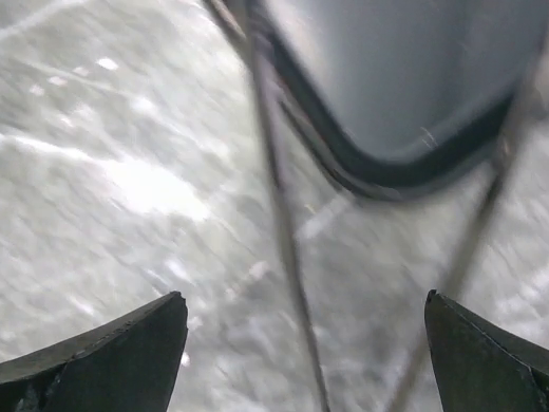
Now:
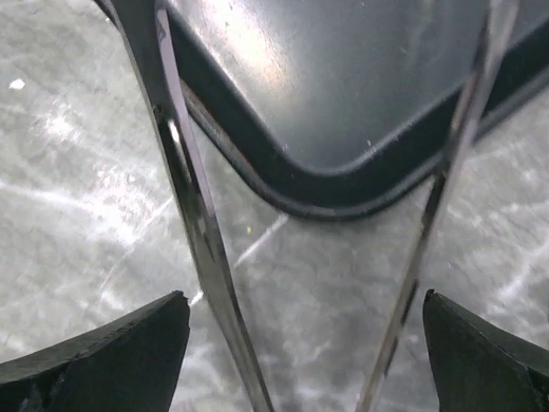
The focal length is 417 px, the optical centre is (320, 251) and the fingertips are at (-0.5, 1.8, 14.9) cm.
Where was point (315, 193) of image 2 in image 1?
[376, 174]
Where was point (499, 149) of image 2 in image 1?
[544, 141]
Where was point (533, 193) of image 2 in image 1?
out of view
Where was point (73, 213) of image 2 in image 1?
[148, 186]
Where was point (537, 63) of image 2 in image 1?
out of view
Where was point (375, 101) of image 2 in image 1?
[432, 90]
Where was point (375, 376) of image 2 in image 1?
[416, 352]
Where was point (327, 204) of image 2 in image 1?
[388, 184]
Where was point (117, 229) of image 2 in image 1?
[188, 203]
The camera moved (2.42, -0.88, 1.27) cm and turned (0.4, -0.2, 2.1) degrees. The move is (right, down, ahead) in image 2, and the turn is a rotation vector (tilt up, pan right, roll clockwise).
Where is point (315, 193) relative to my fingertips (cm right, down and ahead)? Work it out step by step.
Match in image 1: (376, 174)
Lens distortion: small
Without the rotation = (376, 174) rotated by (-0.4, 0.2, -2.1) degrees = (375, 175)
Shift in x = 375 - 315 = 60 px
Pixels from centre = 375 - 320 = 55 px
Depth = (focal length * move right - pixels from centre * move ahead) / shift = (417 * 2.42 - 55 * 1.27) / 60 = (1009.14 - 69.85) / 60 = 939.29 / 60 = 15.7 cm
Right of the camera = (x - centre x) * depth / focal length = (315 - 320) * 15.7 / 417 = -0.2 cm
Down from the camera = (y - centre y) * depth / focal length = (193 - 251) * 15.7 / 417 = -2.2 cm
From the fingertips = (right, down, depth) - fingertips = (-0.2, -2.2, 15.7) - (-0.5, 1.8, 14.9) = (0.3, -4.0, 0.8) cm
If I closed now, would that point be between the fingertips? no
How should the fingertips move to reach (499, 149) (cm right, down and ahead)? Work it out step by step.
Match in image 1: (544, 141)
Lens distortion: small
Without the rotation = (544, 141) rotated by (-0.4, 0.2, -2.1) degrees = (541, 136)
Shift in x = 541 - 499 = 42 px
Pixels from centre = 541 - 320 = 221 px
Depth = (focal length * move right - pixels from centre * move ahead) / shift = (417 * 2.42 - 221 * 1.27) / 42 = (1009.14 - 280.67) / 42 = 728.47 / 42 = 17.3 cm
Right of the camera = (x - centre x) * depth / focal length = (499 - 320) * 17.3 / 417 = 7.4 cm
Down from the camera = (y - centre y) * depth / focal length = (149 - 251) * 17.3 / 417 = -4.2 cm
From the fingertips = (right, down, depth) - fingertips = (7.4, -4.2, 17.3) - (-0.5, 1.8, 14.9) = (7.9, -6.0, 2.4) cm
If I closed now, would that point be between the fingertips? no
